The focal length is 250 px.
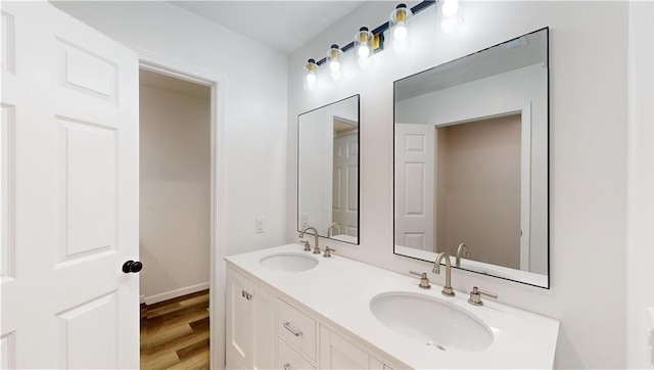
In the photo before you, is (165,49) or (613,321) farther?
(165,49)

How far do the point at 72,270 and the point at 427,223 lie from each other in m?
1.58

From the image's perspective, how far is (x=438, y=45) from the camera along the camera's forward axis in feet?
4.07

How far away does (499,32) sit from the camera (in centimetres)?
106

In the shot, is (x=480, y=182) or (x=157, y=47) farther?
(x=157, y=47)

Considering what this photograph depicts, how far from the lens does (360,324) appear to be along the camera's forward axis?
0.88 meters

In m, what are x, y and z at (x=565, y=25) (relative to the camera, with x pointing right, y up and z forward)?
(0.86, 0.58, 0.91)

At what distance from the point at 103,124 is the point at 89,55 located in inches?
11.1

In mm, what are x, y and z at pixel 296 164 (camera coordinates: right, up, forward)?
(-246, 171, 2066)

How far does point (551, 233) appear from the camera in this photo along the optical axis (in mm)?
937

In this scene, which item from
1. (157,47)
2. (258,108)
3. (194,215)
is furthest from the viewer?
(194,215)

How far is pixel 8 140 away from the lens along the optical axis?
0.84 meters

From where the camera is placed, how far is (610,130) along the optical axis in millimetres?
825

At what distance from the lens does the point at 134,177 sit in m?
1.26

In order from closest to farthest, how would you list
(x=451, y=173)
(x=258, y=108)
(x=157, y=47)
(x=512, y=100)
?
(x=512, y=100) → (x=451, y=173) → (x=157, y=47) → (x=258, y=108)

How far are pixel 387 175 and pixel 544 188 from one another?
685 millimetres

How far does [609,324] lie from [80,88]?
2.12 meters

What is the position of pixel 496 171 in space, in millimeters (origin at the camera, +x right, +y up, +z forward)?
(737, 60, 1105)

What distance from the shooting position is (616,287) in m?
0.81

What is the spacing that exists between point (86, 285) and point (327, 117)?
5.06ft

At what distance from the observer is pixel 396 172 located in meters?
1.40

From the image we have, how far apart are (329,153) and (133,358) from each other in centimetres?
154

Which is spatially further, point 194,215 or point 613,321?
point 194,215
